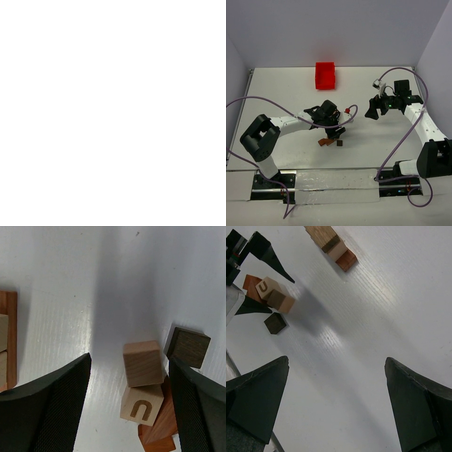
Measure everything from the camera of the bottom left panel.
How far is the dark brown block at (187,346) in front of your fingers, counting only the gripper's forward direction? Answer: about 1.7 centimeters
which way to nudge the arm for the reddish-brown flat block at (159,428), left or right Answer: right
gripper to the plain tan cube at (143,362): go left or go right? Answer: right
